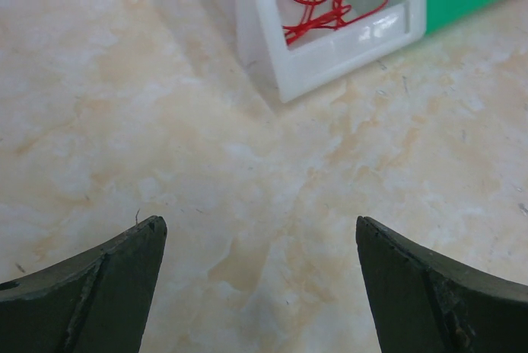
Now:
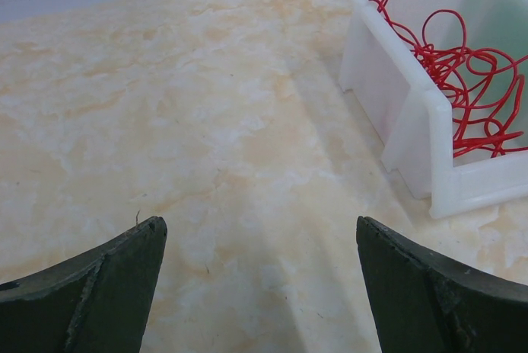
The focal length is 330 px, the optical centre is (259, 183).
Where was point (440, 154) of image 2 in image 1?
[272, 40]
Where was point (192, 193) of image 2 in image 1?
[53, 127]
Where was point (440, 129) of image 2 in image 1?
[267, 15]
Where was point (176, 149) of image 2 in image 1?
[23, 83]
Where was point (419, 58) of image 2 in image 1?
out of view
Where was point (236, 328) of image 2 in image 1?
hidden
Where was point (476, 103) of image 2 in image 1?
out of view
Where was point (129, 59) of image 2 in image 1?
out of view
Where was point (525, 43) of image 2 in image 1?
out of view
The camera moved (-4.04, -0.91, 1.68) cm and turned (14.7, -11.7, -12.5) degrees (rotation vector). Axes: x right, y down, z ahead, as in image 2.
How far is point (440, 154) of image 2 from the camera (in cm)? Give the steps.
Same point in image 1: (272, 40)
Lens distortion: small
Without the rotation = (272, 40) rotated by (-14.7, 11.7, 12.5) degrees = (358, 142)
Shift in x = 358 - 440 = -82 px
Pixels from centre = 358 - 259 = 99 px
Depth = (focal length · move right - pixels from centre · move ahead) / shift = (330 · (-4.04) - 99 · 1.68) / (-82) = (-1333.2 - 166.32) / (-82) = -1499.52 / (-82) = 18.3 cm
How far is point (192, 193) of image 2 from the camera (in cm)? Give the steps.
Same point in image 1: (53, 127)
Lens distortion: small
Without the rotation = (53, 127) rotated by (-14.7, 11.7, 12.5) degrees = (146, 182)
Shift in x = 146 - 192 = -46 px
Pixels from centre = 146 - 259 = -113 px
Depth = (focal length · move right - pixels from centre · move ahead) / shift = (330 · (-4.04) - (-113) · 1.68) / (-46) = (-1333.2 - (-189.84)) / (-46) = -1143.36 / (-46) = 24.9 cm
